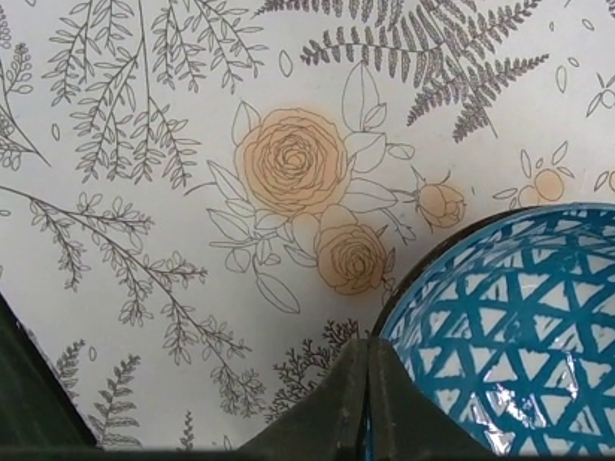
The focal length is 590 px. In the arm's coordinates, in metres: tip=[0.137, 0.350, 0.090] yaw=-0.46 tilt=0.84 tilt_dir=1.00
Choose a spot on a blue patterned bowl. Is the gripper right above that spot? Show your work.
Blue patterned bowl: at (587, 330)
Spot straight below the gripper: (347, 321)
Gap right in the picture ~ 0.078 m
Gap up in the picture ~ 0.000 m
Picture right, in the arm's axes = (cos(yaw), sin(yaw)) = (cos(-0.46), sin(-0.46)) = (0.896, -0.444)
Picture up, in the arm's axes = (-sin(yaw), cos(yaw)) = (0.444, 0.896)
Move = gap right * picture right + gap up * picture up = 0.078 * (0.896, -0.444) + 0.000 * (0.444, 0.896) = (0.070, -0.035) m
New position = tip + move = (0.137, 0.350) + (0.070, -0.035) = (0.207, 0.315) m
Distance to move = sqrt(0.070**2 + (-0.035)**2) = 0.078 m
Lined up (within 0.02 m)? 0.078 >= 0.02, so no
